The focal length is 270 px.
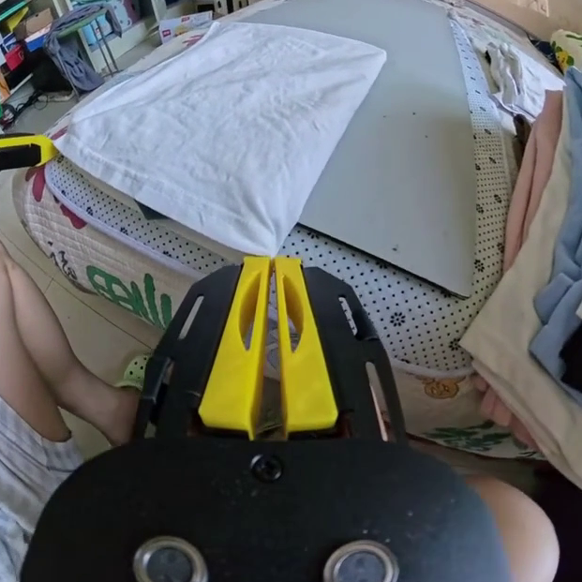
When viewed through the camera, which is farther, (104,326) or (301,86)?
(104,326)

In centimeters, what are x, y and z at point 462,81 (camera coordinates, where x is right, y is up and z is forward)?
(39.0, 44.3, 40.0)

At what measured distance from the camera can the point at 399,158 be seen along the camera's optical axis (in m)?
0.28

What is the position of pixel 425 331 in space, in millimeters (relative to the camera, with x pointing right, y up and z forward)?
(128, -39, 235)

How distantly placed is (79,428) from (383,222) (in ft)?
3.97

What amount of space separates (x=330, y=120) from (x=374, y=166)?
0.08 meters

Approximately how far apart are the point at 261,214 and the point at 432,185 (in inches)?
8.10

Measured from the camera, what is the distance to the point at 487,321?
216 mm

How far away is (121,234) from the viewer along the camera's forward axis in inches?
11.04

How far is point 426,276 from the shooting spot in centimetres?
23.5

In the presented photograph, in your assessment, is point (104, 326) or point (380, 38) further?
point (104, 326)

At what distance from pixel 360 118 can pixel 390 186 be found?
12.1 cm

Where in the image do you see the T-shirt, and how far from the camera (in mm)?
(224, 123), 268 mm

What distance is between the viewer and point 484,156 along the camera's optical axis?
0.31m

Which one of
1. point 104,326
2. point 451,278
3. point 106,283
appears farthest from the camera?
point 104,326

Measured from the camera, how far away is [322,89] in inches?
11.78

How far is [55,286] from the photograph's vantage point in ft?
3.11

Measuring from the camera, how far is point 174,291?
12.40 inches
